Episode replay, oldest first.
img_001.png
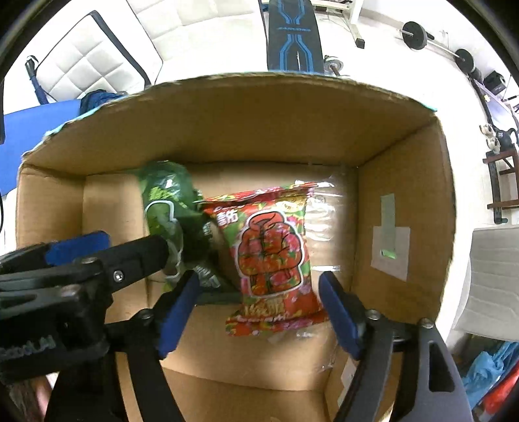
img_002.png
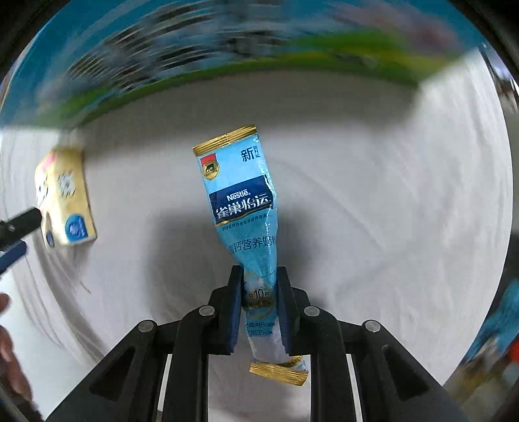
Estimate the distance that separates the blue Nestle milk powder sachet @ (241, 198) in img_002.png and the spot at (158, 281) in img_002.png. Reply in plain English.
As the crow flies, the blue Nestle milk powder sachet @ (241, 198) in img_002.png to the spot at (158, 281) in img_002.png is 0.091m.
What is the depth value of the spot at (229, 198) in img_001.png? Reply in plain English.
The depth of the spot at (229, 198) in img_001.png is 0.125m.
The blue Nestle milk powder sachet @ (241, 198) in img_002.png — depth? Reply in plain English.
The range from the camera to the blue Nestle milk powder sachet @ (241, 198) in img_002.png is 0.095m.
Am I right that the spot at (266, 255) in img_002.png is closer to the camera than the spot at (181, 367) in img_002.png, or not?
no
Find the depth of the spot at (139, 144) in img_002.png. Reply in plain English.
The z-distance from the camera to the spot at (139, 144) in img_002.png is 0.116m.
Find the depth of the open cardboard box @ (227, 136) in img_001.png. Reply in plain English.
Judging by eye, the open cardboard box @ (227, 136) in img_001.png is 0.107m from the camera.
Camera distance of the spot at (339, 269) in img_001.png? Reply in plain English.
The camera's distance to the spot at (339, 269) in img_001.png comes out to 0.146m.
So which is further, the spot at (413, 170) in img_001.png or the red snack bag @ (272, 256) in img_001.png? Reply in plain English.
Checking the spot at (413, 170) in img_001.png against the red snack bag @ (272, 256) in img_001.png, the farther from the camera turns out to be the red snack bag @ (272, 256) in img_001.png.
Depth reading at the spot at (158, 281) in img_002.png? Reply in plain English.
The camera depth at the spot at (158, 281) in img_002.png is 0.126m.
